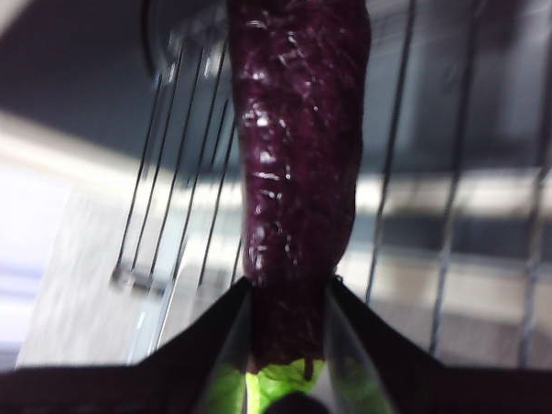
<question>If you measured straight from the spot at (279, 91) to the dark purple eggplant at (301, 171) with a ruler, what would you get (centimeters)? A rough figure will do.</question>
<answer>2</answer>
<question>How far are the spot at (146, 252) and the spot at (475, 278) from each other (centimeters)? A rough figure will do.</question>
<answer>30</answer>
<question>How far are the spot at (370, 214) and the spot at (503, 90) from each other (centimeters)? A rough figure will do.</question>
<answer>9</answer>
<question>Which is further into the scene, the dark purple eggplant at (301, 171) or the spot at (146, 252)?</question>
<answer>spot at (146, 252)</answer>
